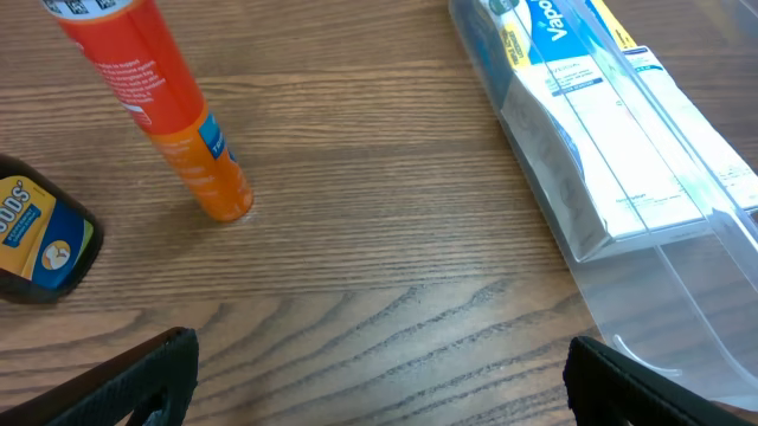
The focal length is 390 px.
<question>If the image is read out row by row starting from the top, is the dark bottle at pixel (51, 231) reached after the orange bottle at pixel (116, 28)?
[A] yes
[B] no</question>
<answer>[A] yes</answer>
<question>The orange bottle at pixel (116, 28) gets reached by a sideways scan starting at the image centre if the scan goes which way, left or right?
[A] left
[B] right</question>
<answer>[A] left</answer>
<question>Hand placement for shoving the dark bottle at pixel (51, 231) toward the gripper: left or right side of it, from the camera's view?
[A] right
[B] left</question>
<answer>[B] left</answer>
